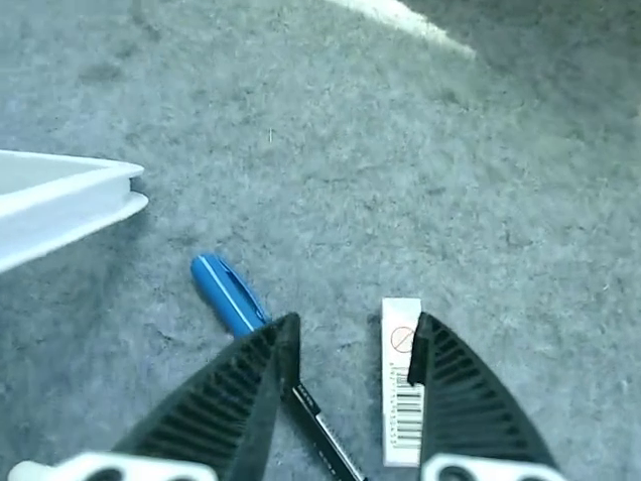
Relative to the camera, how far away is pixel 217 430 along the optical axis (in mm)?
86

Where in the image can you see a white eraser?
(401, 382)

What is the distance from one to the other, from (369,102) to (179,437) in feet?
0.584

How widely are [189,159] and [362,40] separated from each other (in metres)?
0.106

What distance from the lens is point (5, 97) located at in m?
0.237

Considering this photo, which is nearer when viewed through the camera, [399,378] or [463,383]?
[463,383]

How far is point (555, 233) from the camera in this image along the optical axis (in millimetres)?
194

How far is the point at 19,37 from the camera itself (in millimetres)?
249

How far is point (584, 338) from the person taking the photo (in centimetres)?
17.9

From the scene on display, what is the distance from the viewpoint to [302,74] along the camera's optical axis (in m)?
0.228

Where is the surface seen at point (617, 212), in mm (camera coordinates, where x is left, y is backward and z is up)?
(-129, -195, 12)

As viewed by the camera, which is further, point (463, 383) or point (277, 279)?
point (277, 279)

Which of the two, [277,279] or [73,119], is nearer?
[277,279]

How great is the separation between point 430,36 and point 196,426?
21.4cm

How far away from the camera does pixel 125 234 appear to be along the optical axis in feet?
0.681

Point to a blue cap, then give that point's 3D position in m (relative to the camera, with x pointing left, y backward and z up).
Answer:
(228, 293), at (0.037, -0.185, -0.022)

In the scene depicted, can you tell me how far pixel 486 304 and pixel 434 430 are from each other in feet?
0.369

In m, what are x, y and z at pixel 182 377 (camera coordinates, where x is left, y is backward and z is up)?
(0.056, -0.186, -0.056)

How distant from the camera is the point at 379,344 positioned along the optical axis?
0.185m
